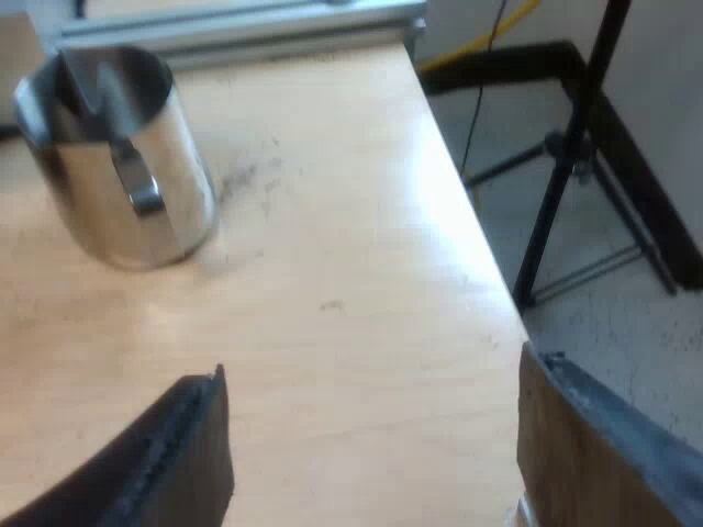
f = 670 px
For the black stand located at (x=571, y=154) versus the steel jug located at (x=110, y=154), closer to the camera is the steel jug.
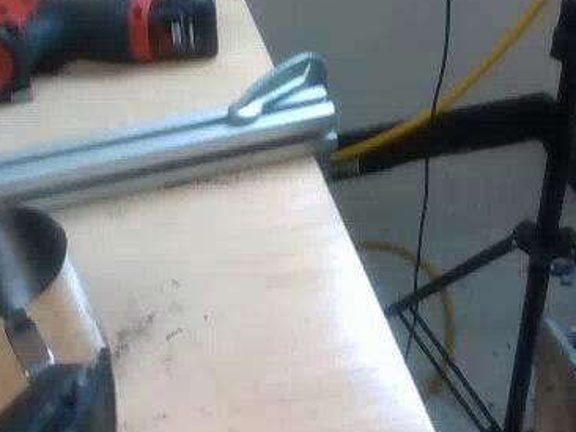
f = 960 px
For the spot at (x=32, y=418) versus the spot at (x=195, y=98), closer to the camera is the spot at (x=32, y=418).
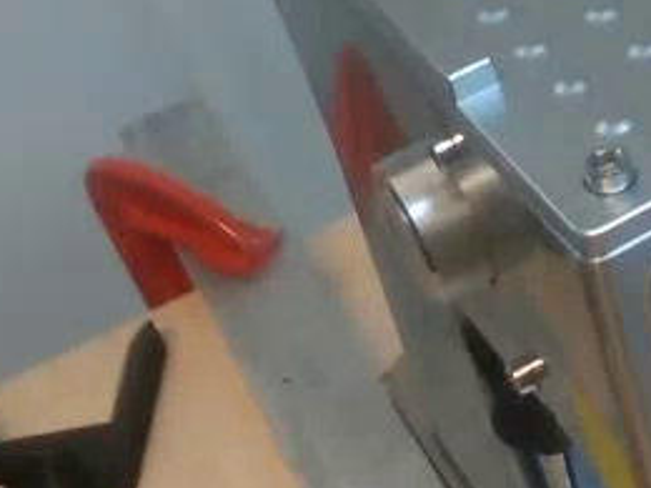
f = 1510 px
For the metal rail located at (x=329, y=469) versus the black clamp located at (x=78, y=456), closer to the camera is the metal rail.
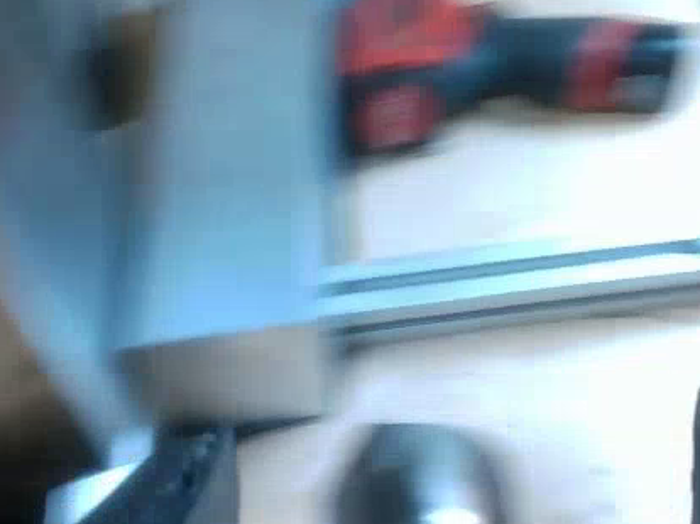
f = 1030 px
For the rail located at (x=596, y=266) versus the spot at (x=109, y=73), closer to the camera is the rail located at (x=596, y=266).
